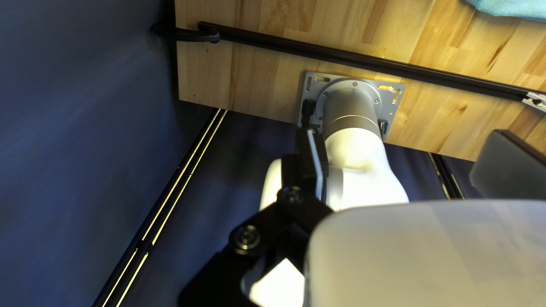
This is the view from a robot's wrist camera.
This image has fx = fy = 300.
**Compare the depth of point (x=182, y=38) and point (x=336, y=250); which is closer to the camera?**
Point (x=336, y=250)

**depth of point (x=422, y=86)**
54.4 cm

**Is it more than 20 cm from the camera to point (x=383, y=197)? True or false?**
True

**Say the depth of point (x=136, y=281).**
60.6 cm

